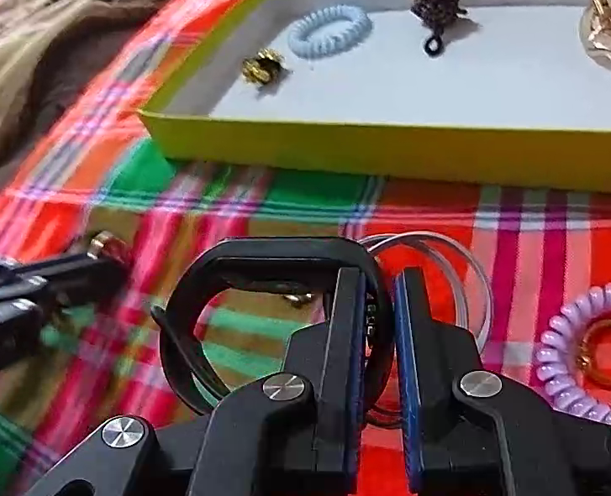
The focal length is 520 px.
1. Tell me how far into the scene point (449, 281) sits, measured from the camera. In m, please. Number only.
0.175
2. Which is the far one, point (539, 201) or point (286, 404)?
point (539, 201)
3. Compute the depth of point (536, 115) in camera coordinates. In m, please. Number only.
0.204
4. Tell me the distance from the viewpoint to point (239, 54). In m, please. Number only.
0.321
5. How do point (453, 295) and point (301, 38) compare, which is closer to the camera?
point (453, 295)
